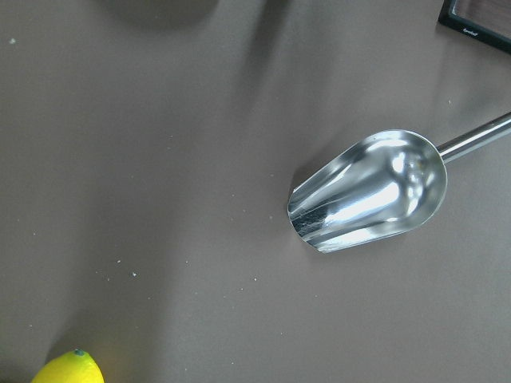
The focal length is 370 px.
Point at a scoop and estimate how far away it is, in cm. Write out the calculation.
Position in the image: (378, 191)
Opposite edges: (390, 130), (417, 227)
Span in the image = sqrt((417 - 390)**2 + (227 - 130)**2) = 101 px
Real span ~ 9.6 cm
Distance from the camera = focal length * real span / span in the image = 370 * 9.6 / 101 = 35.2 cm
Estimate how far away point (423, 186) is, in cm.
35.2
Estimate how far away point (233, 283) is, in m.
0.368
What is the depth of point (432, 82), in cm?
38.5
